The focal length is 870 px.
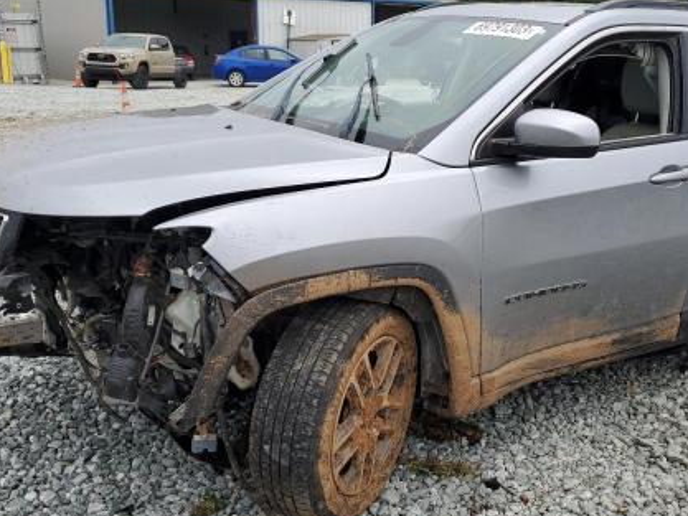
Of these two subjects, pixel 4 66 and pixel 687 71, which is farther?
pixel 4 66

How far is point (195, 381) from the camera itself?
2.82 metres

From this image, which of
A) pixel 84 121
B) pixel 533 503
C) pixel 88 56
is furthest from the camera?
pixel 88 56

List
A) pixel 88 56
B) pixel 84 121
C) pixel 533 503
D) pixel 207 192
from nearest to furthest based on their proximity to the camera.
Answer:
pixel 207 192 < pixel 533 503 < pixel 84 121 < pixel 88 56

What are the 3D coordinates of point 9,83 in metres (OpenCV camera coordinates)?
(-10.75, -5.63, 29.29)

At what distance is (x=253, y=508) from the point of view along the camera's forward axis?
322 centimetres

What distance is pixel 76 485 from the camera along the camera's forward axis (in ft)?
11.0

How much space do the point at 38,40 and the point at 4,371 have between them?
1094 inches

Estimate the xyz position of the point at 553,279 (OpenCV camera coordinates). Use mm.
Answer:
(816, 83, 3345)

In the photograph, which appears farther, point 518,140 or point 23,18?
point 23,18

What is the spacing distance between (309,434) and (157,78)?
90.0ft

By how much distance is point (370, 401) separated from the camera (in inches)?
120

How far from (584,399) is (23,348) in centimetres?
256

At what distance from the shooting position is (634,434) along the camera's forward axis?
3.93 m

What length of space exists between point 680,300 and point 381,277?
68.4 inches

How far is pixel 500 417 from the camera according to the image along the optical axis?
397cm

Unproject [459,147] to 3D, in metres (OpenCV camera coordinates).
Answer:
(0.42, -0.40, 3.13)

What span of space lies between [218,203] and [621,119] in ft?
7.06

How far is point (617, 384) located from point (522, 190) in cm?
169

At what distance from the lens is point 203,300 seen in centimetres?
275

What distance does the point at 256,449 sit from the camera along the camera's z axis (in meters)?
2.87

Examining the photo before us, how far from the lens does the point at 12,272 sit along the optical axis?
2.98 meters
